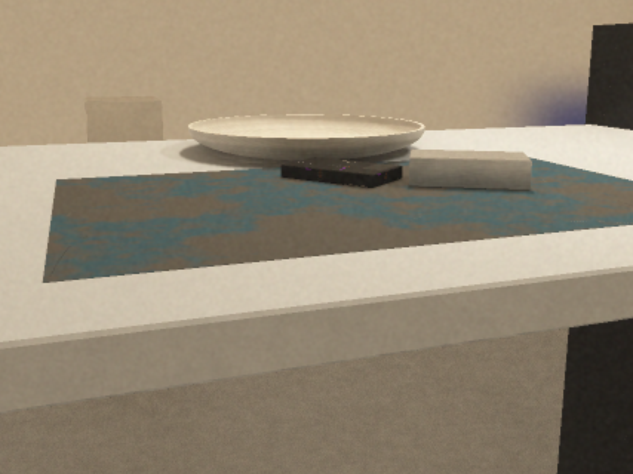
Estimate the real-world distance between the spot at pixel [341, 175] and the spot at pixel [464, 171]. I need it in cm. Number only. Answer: 10.2
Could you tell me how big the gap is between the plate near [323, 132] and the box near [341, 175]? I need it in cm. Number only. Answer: 1.1
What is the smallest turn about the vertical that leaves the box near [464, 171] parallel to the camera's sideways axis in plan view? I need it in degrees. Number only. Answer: 9
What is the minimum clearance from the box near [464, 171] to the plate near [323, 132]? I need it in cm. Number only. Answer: 6.8
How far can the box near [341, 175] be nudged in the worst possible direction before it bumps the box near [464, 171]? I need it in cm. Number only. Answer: 0.7
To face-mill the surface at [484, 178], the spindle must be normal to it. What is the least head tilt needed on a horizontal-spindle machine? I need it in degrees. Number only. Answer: 0
